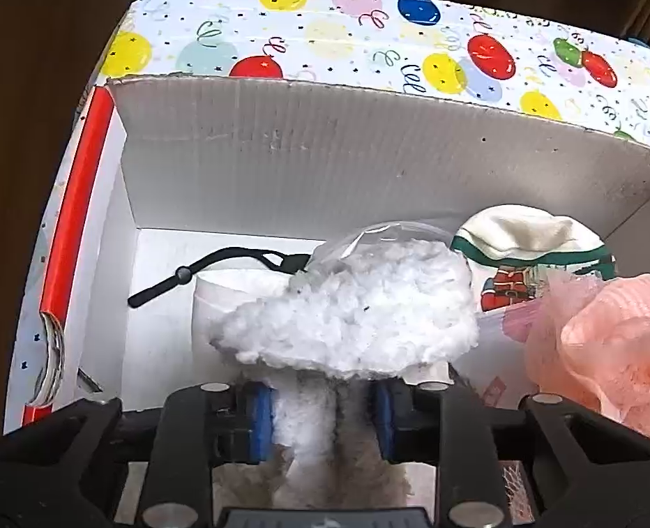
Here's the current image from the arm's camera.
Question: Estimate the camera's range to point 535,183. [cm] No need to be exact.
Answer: 24 cm

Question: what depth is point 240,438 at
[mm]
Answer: 91 mm

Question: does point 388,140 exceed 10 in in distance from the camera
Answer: no

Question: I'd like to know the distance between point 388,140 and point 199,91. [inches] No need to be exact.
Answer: 3 in

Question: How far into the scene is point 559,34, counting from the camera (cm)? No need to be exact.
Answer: 42 cm

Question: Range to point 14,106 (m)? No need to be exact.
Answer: 1.12 m

